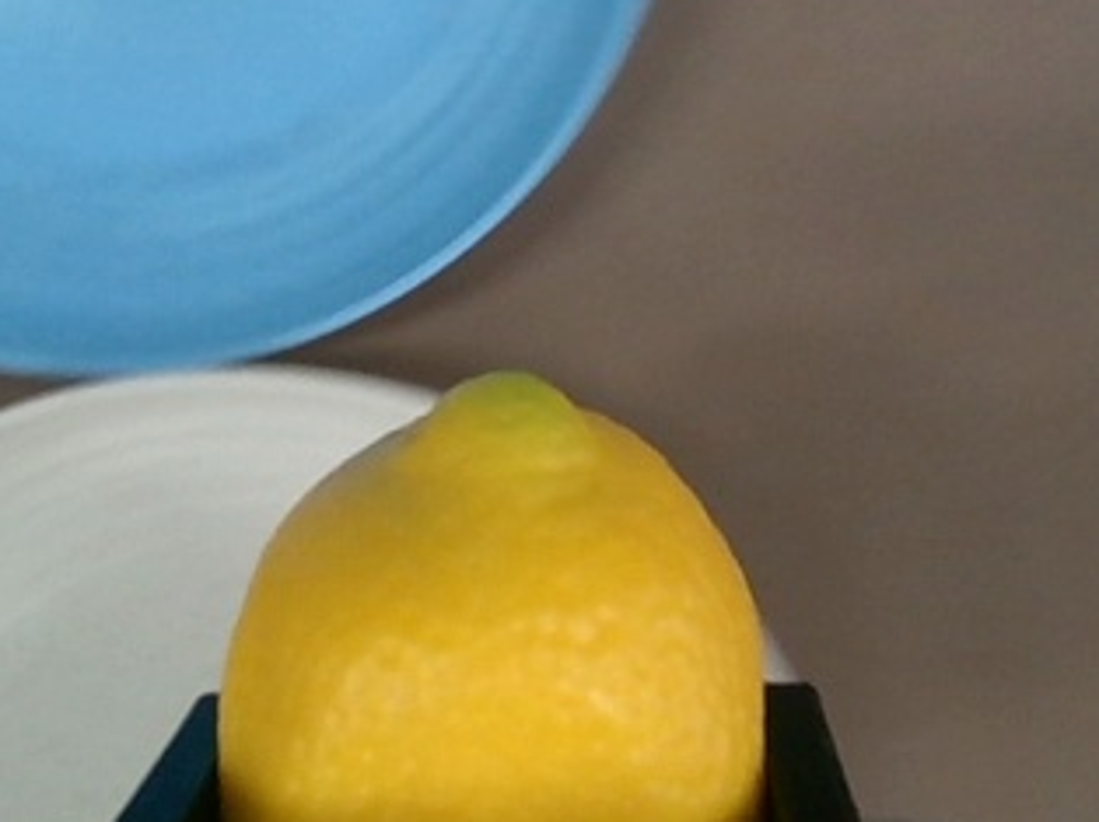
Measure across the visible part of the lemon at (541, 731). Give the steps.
Real size ≈ 5.6 cm
Opposite edges: (222, 731), (761, 731)
Apparent size = 761 − 222 = 539 px
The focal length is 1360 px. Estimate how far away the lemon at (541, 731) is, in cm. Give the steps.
Depth = focal length × real size ÷ apparent size = 1360 × 5.6 ÷ 539 = 14.1 cm
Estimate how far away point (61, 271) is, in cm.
24.1
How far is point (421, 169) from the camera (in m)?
0.24
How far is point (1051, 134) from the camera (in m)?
0.27
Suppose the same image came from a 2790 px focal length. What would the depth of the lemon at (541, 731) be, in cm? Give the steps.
Depth = focal length × real size ÷ apparent size = 2790 × 5.6 ÷ 539 = 29.0 cm
